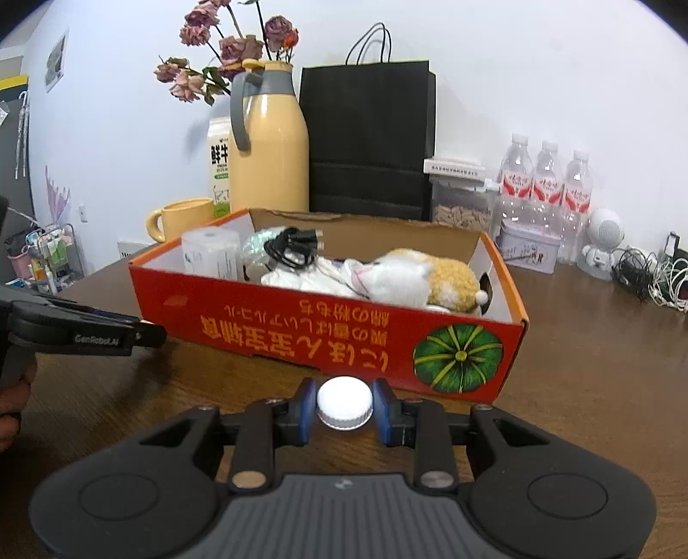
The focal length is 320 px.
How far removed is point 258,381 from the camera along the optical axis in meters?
0.228

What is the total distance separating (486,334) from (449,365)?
33 millimetres

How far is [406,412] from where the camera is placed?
9.9 centimetres

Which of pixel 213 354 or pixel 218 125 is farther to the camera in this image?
pixel 218 125

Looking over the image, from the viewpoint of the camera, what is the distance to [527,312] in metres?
0.336

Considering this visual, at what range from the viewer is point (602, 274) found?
46.5 cm

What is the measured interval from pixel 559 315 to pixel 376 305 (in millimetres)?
283

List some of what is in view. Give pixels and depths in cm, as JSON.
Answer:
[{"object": "white bottle cap", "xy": [345, 403], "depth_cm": 12.0}]

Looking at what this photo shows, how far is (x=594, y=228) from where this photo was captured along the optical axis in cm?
44.8

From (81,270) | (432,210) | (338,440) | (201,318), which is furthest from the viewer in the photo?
(81,270)

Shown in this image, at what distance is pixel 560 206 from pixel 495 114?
0.214 meters

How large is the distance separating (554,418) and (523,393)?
0.034 m

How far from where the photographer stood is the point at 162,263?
0.283 meters

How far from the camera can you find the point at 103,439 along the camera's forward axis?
160 mm

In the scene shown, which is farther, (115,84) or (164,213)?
(115,84)

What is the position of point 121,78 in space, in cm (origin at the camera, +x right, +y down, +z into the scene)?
(-82.7, -85.6, 72.0)

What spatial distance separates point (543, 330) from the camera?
302mm

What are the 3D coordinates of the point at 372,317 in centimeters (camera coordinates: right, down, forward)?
(1.7, 0.5, 19.8)
